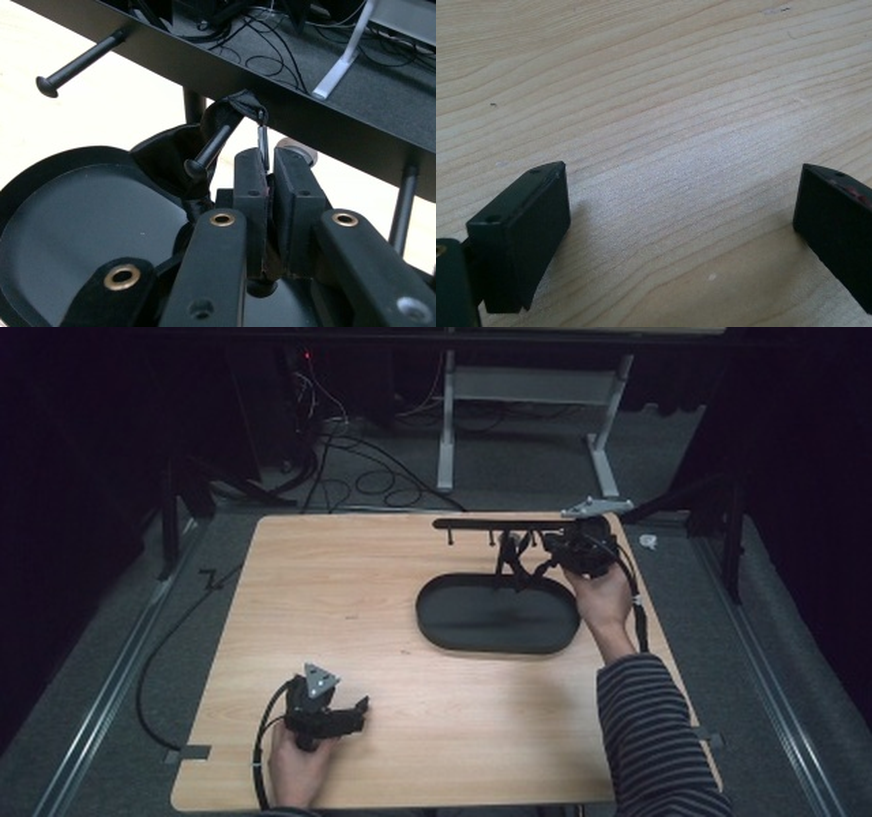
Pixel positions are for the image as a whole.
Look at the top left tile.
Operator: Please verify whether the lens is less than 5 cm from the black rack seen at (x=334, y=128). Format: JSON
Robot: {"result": false}
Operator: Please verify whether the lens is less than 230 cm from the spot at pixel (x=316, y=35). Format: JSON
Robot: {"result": true}
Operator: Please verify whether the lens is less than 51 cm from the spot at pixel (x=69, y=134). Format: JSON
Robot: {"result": true}
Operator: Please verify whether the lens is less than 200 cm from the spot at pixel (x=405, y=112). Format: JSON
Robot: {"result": true}
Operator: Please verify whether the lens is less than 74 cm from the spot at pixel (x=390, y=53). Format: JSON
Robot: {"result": false}
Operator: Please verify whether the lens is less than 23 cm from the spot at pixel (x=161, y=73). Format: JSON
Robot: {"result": true}
